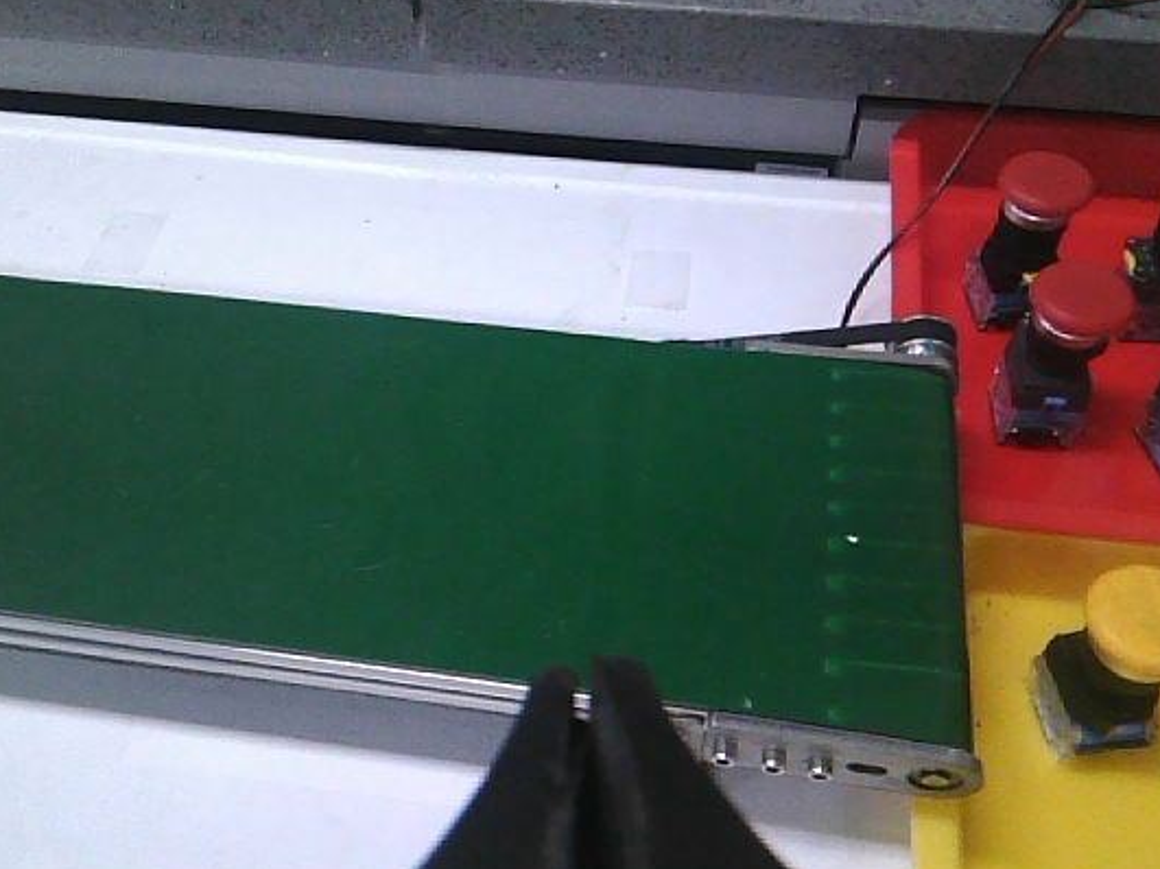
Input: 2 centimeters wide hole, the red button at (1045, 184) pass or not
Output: Nope.
